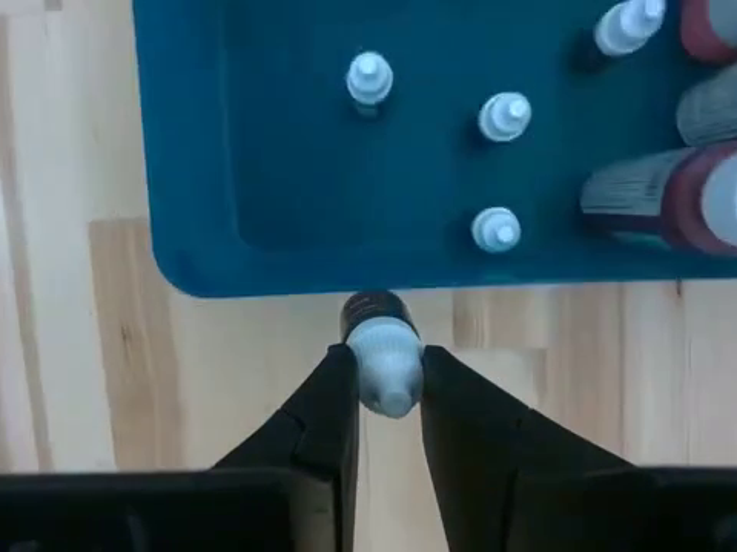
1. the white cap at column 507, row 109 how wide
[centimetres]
2.0
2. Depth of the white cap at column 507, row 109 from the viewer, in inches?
7.3
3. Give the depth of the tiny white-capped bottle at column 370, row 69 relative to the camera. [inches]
7.4
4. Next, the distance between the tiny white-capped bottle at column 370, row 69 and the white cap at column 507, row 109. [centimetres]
5.3
